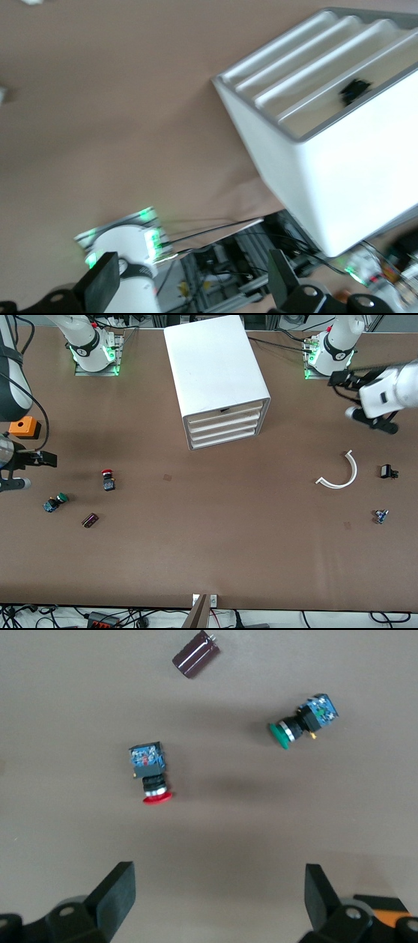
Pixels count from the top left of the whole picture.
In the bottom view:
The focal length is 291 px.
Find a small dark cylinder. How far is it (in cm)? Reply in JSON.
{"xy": [196, 652], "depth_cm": 33.3}
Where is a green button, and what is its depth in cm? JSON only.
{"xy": [303, 721], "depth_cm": 35.6}
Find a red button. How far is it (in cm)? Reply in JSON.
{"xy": [148, 774], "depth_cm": 37.0}
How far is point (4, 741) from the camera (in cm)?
38.7
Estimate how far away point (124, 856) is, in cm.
43.8
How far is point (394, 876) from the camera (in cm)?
44.7
